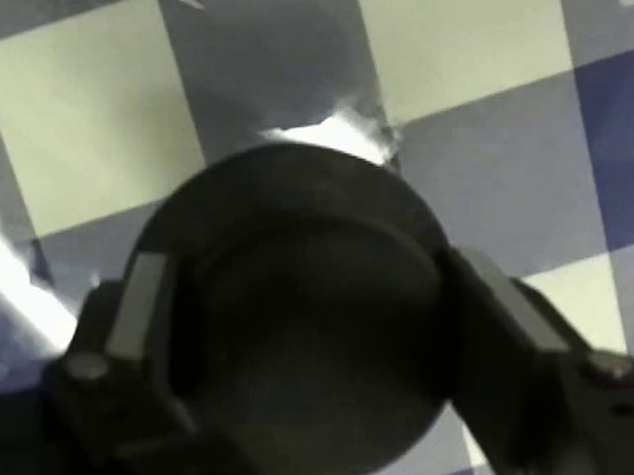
pixel 129,462 vs pixel 589,25, which is further away
Answer: Pixel 589,25, by depth.
pixel 294,86 vs pixel 490,371, which is further away
Answer: Pixel 294,86, by depth.
what depth is pixel 142,200 at
Answer: Pixel 142,200 sits about 20.9 centimetres away.
So how far away from us is pixel 224,109 in this picture?
Answer: Looks like 20.6 centimetres.
Find the depth of pixel 54,35.
Answer: Roughly 19.4 centimetres from the viewpoint.
